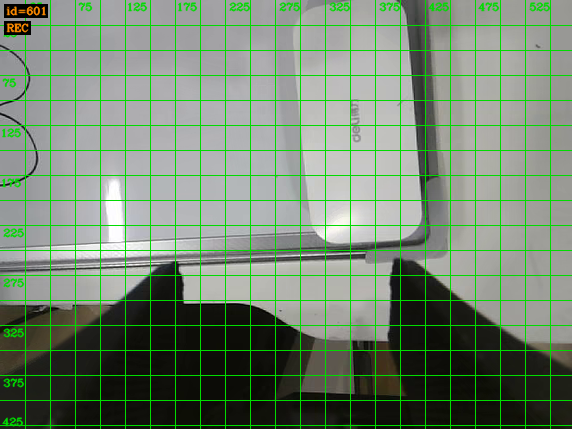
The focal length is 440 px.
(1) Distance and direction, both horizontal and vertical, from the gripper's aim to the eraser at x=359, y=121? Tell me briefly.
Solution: You'd go 1.8 in to the right and 0.5 in up.
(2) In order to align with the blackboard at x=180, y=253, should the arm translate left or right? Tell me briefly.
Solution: Left for the blackboard at x=180, y=253.
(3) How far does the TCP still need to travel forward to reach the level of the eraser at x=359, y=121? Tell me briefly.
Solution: About 5.5 in.
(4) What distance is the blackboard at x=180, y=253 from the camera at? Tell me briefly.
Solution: The camera is 12.0 in from the blackboard at x=180, y=253.
